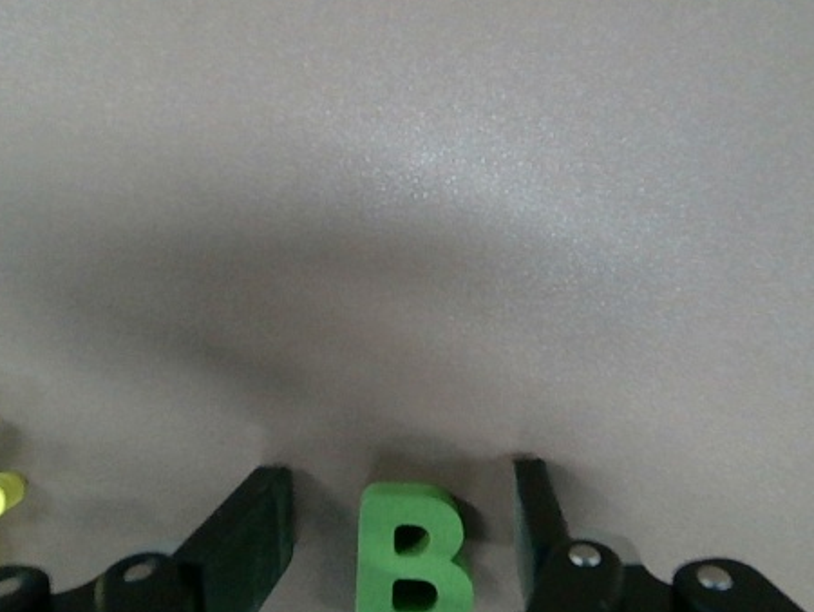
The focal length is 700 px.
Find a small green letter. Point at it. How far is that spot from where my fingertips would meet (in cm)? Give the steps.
Where the fingertips would meet: at (395, 491), depth: about 16.4 cm
Small green letter: at (415, 591), depth: about 14.9 cm
Ahead = object depth - fingertip depth = 14.9 - 16.4 = -1.5 cm
Right of the fingertips: about 0.5 cm
Down from the fingertips: about 1.6 cm
Distance = sqrt(ahead^2 + right^2 + down^2) = sqrt((-1.5)^2 + 0.5^2 + 1.6^2) = 2.2 cm
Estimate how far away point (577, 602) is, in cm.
10.1
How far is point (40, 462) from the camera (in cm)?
14.9
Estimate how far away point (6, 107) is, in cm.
14.8
